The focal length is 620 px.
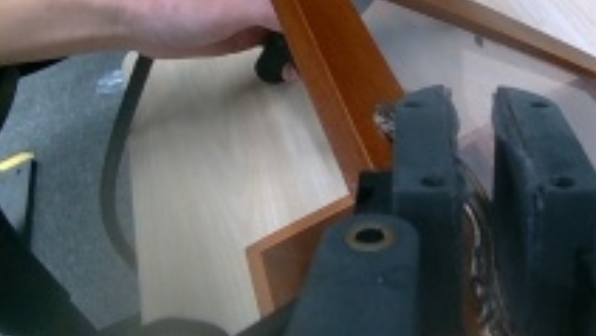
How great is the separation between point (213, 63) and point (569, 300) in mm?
451

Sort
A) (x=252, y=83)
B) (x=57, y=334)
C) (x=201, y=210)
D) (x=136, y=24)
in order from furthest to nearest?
(x=57, y=334)
(x=252, y=83)
(x=201, y=210)
(x=136, y=24)

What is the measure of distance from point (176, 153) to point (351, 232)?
1.311ft

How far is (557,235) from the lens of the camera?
0.249 feet

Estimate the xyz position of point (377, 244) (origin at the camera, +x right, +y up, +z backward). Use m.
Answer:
(0.009, -0.009, -0.072)

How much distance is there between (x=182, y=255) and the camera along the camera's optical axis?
407 mm

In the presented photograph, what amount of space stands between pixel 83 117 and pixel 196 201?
138.2cm

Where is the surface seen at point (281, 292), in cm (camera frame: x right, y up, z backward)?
(-0.6, -5.8, -30.2)

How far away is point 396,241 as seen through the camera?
0.071 metres

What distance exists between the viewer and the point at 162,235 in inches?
16.69

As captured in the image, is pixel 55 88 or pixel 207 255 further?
pixel 55 88

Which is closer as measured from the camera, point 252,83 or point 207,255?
point 207,255

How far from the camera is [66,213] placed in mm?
1526

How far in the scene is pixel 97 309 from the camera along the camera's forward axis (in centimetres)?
132.9

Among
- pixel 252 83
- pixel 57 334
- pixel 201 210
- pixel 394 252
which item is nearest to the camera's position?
pixel 394 252

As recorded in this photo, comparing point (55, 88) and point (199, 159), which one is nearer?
point (199, 159)

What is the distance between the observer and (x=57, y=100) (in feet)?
5.922

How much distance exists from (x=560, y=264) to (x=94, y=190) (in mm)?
1536

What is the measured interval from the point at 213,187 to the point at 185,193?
0.82 inches

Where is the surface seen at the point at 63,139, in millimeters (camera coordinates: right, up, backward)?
(-578, 78, -1689)

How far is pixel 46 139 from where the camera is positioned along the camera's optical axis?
1716 millimetres

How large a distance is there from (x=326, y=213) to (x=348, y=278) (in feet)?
0.856

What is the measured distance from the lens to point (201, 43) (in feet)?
1.271
